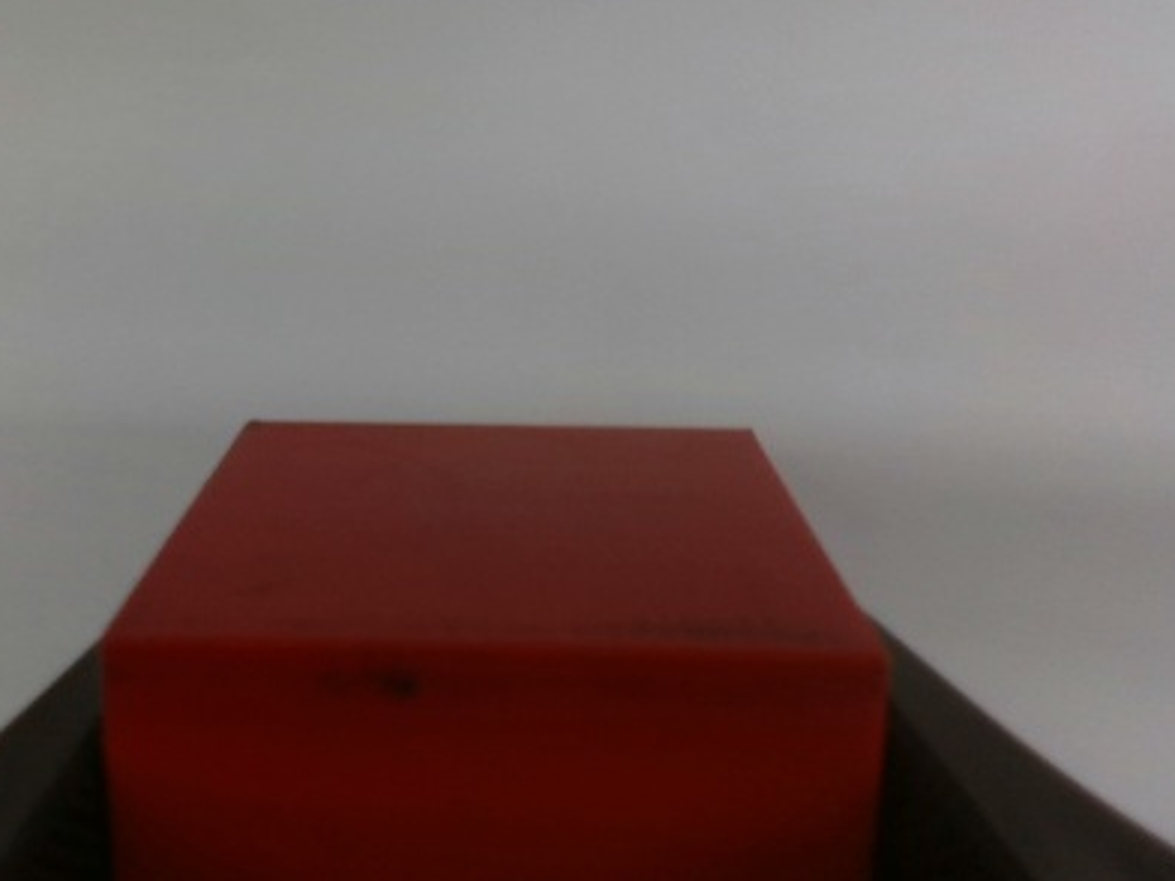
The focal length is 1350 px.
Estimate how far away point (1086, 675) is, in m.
0.195
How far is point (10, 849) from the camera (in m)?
0.079
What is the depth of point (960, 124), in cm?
18.7
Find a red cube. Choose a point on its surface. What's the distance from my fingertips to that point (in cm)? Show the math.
Where the fingertips would meet: at (516, 711), depth ≈ 11.9 cm
Red cube: at (496, 657), depth ≈ 9.2 cm
Forward = object depth − fingertip depth = 9.2 − 11.9 = -2.7 cm
Right of the fingertips ≈ -0.3 cm
Down from the fingertips ≈ -1.1 cm
Distance = √(forward² + right² + down²) = √((-2.7)² + (-0.3)² + (-1.1)²) = 2.9 cm
